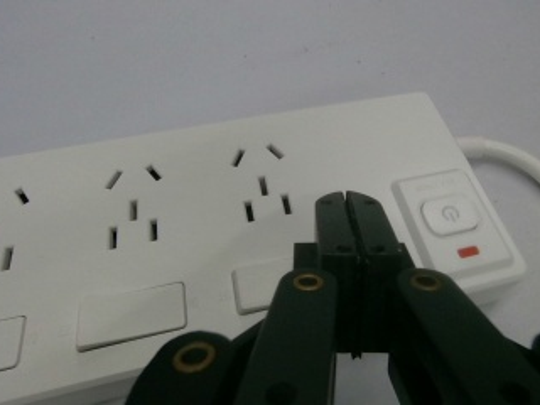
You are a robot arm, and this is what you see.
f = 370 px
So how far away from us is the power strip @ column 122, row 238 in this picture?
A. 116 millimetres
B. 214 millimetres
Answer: A. 116 millimetres
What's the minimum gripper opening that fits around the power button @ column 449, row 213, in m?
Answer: 0.012 metres
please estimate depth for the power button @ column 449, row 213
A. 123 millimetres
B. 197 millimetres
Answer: A. 123 millimetres
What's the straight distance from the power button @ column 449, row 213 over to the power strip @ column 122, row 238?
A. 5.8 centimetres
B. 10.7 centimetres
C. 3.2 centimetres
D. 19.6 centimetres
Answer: B. 10.7 centimetres
